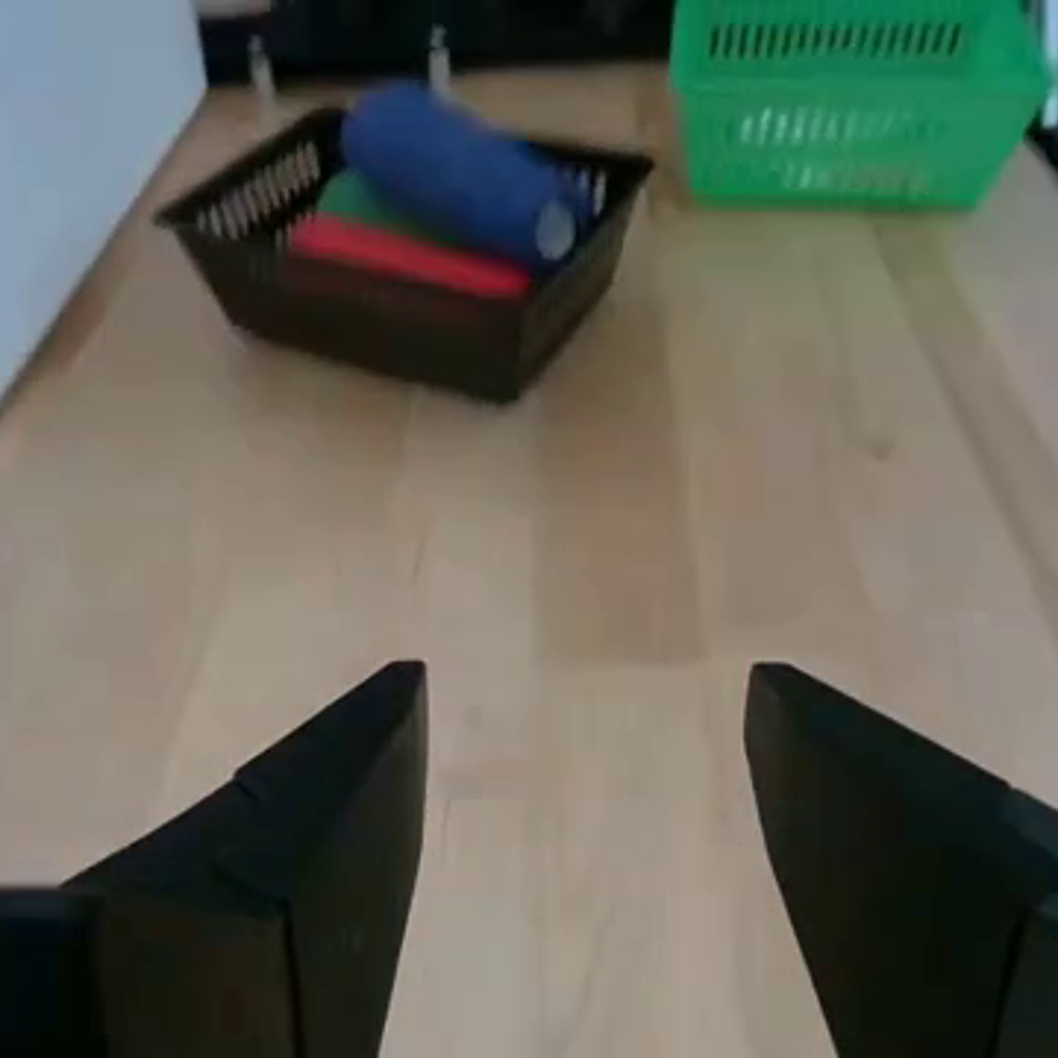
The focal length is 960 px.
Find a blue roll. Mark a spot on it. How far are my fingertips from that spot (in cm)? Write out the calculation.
Where the fingertips would meet: pixel (578, 705), depth ≈ 11.0 cm
Blue roll: pixel (459, 174), depth ≈ 33.2 cm
Forward = object depth − fingertip depth = 33.2 − 11.0 = 22.2 cm
Right of the fingertips ≈ -2.1 cm
Down from the fingertips ≈ -14.7 cm
Straight-line distance = √(forward² + right² + down²) = √(22.2² + (-2.1)² + (-14.7)²) = 26.7 cm
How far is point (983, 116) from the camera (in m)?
0.375
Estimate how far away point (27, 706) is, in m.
0.258
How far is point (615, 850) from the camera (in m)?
0.222
